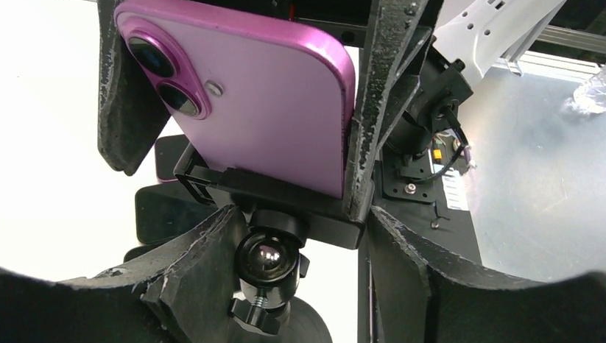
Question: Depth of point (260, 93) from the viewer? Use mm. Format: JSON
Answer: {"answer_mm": 88}

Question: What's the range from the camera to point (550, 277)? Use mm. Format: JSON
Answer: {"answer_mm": 366}

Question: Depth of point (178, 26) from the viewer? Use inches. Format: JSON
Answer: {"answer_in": 3.1}

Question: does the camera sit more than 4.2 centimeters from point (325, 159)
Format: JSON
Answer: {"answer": true}

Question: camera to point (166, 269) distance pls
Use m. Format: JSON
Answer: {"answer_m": 0.075}

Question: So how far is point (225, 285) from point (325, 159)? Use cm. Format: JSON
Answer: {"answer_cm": 5.4}

